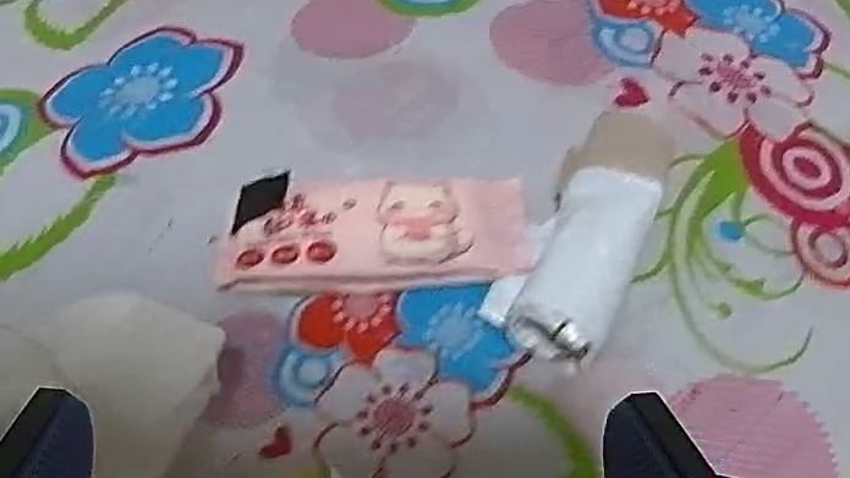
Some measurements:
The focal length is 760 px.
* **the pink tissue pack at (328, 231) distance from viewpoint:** 22.1 cm.
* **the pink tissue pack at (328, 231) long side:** 9.0 cm.
